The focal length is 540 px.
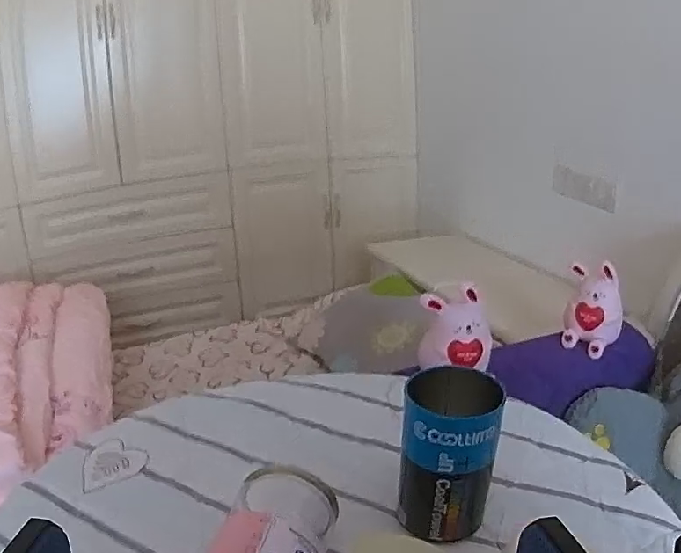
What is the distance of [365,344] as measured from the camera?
1.33 m

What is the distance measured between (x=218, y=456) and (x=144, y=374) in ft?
3.61

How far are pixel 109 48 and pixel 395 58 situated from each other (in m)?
1.10

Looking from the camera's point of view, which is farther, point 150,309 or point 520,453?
point 150,309

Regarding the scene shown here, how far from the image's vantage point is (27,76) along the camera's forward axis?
1611 millimetres

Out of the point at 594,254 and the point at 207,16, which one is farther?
the point at 207,16

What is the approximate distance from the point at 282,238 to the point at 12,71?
1.24 meters

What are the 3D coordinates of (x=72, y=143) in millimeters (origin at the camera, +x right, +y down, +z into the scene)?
(-941, -511, 1748)

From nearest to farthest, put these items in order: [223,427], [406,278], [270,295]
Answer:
[223,427], [406,278], [270,295]

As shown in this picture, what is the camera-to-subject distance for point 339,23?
77.96 inches

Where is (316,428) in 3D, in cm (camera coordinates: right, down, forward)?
(-2.1, 13.5, 47.1)

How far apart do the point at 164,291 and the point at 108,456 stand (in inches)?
65.24

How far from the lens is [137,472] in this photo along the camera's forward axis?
402 millimetres

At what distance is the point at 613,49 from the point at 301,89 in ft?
3.86

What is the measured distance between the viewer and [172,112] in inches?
73.17

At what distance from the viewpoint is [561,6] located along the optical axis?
52.53 inches

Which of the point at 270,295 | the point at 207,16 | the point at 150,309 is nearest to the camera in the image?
the point at 207,16

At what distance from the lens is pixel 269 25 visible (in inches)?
74.50

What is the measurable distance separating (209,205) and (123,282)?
438mm

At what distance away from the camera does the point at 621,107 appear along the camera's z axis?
122.8 centimetres

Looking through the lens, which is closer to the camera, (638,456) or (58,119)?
(638,456)

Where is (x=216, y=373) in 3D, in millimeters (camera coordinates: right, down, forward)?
(-339, 261, 1434)

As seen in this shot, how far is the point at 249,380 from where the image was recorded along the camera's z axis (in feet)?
4.56
